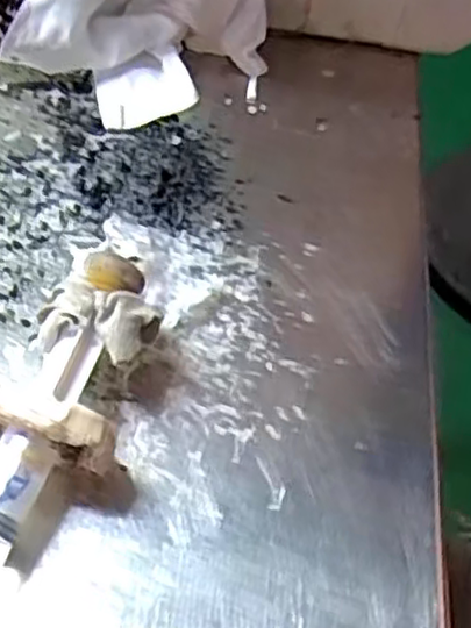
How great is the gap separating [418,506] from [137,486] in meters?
0.085

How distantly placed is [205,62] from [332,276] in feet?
0.437

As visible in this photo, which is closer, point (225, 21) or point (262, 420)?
point (262, 420)

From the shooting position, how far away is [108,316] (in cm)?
24.4

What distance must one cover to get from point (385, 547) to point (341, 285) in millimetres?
97

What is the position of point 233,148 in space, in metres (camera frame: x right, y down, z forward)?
(-0.001, -0.068, 0.336)

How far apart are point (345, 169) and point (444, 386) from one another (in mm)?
887

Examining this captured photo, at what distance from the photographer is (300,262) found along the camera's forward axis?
30.6cm

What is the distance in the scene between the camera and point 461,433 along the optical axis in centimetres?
117.3

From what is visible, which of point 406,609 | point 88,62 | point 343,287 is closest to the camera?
point 406,609

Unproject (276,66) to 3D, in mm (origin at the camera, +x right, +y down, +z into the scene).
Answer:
(18, -113, 371)

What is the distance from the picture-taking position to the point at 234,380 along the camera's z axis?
272 mm

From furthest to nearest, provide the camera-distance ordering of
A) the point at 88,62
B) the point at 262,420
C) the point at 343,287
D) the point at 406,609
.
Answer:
the point at 88,62 > the point at 343,287 > the point at 262,420 > the point at 406,609

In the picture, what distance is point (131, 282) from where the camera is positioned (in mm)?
251

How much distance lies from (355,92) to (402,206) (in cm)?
6.8

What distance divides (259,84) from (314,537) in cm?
20.4

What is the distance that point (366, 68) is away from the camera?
0.384 metres

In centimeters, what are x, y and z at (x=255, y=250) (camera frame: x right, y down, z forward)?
(0.7, -2.4, 30.7)

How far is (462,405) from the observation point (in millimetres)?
1175

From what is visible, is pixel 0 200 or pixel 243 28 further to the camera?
pixel 243 28

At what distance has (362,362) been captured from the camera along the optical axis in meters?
0.284

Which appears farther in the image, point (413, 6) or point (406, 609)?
point (413, 6)

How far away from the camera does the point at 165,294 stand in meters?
0.280
